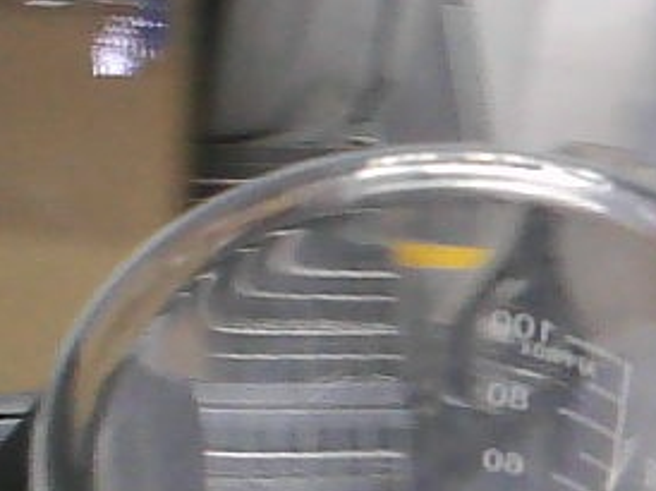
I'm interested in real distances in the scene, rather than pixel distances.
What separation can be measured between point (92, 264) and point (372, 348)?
998 millimetres

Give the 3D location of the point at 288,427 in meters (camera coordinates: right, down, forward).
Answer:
(-0.004, 0.018, 0.120)

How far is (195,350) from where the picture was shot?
109mm

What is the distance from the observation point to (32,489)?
9.2cm

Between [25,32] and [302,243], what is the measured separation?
89.3 cm

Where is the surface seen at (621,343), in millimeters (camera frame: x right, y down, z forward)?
(28, 9, 111)

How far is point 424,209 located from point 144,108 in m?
0.919

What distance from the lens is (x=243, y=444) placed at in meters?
0.118

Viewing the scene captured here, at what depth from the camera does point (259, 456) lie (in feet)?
0.393

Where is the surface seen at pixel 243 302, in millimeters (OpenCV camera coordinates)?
(-8, 5, 111)

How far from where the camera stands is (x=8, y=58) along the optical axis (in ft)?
3.187

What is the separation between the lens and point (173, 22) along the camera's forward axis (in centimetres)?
96.3

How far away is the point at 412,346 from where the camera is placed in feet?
0.395

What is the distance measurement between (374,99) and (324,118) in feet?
0.247

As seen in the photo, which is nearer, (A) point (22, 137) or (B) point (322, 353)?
(B) point (322, 353)

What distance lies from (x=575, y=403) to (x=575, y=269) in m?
0.016

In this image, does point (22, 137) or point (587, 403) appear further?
point (22, 137)

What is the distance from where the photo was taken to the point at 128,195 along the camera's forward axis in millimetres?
1060

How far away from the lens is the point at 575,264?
0.357 ft
